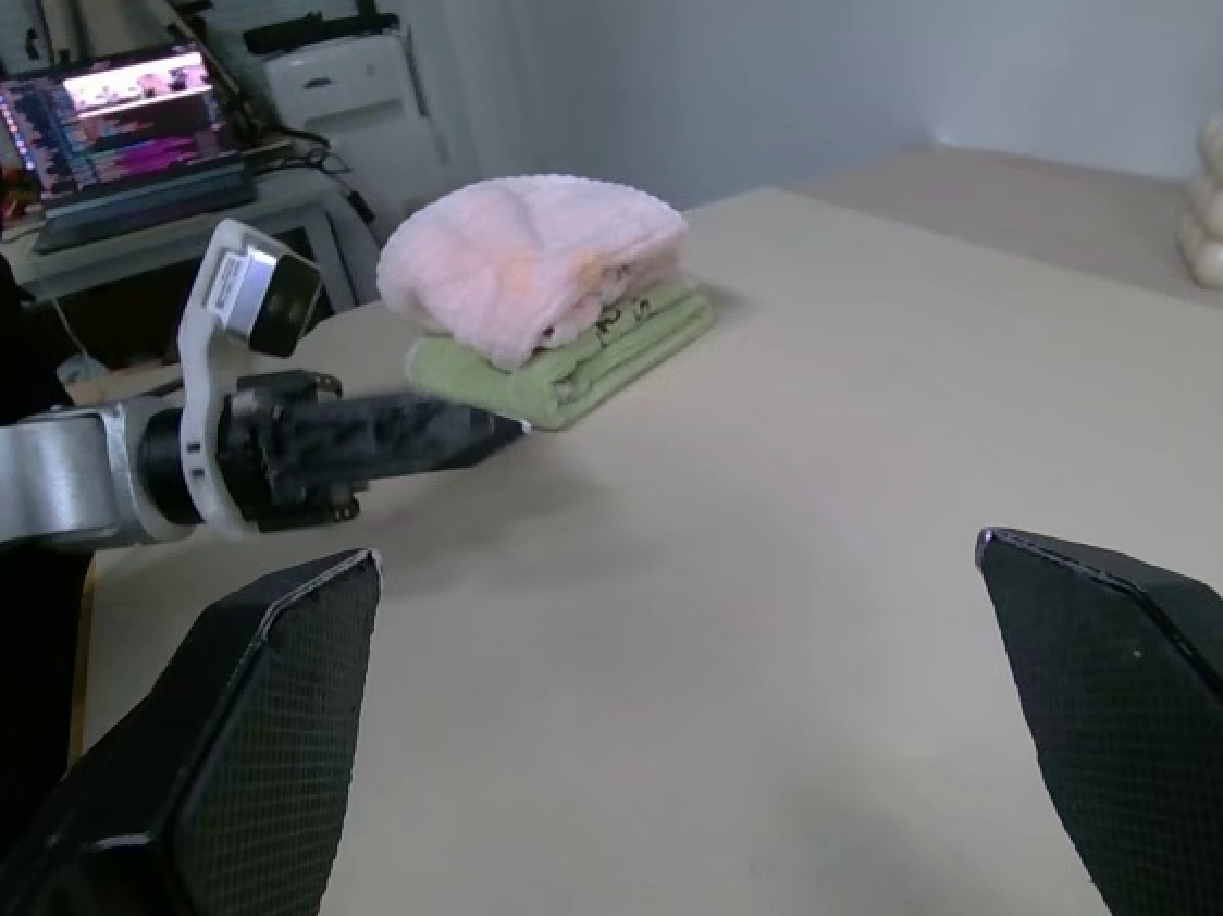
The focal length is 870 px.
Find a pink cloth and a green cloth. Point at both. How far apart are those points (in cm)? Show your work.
Pink cloth: pixel (510, 266), depth ~ 47.0 cm
Green cloth: pixel (549, 392), depth ~ 46.6 cm
Gap in the image plane ~ 7.3 cm
Depth gap = 47.0 - 46.6 = 0.4 cm
Total distance = sqrt(gap in the image plane**2 + depth gap**2) = sqrt(7.3**2 + 0.4**2) = 7.3 cm
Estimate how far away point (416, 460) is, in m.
0.303
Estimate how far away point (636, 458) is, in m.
0.434
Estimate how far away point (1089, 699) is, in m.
0.080
